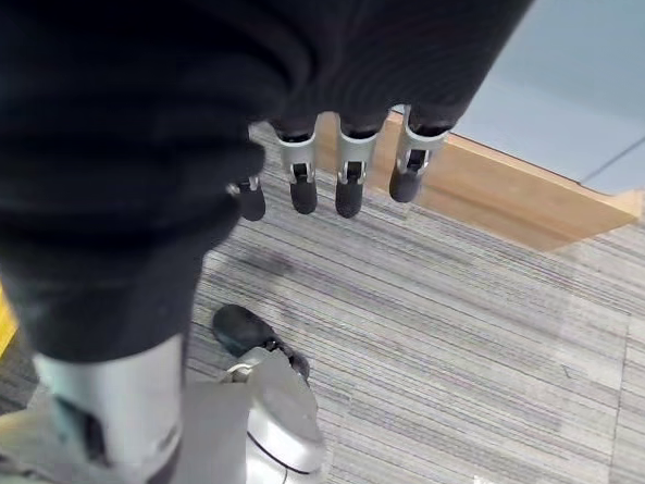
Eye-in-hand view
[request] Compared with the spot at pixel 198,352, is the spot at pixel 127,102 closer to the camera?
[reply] Yes
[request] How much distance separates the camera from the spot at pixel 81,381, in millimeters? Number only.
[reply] 70
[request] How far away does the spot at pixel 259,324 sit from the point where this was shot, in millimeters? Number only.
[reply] 525
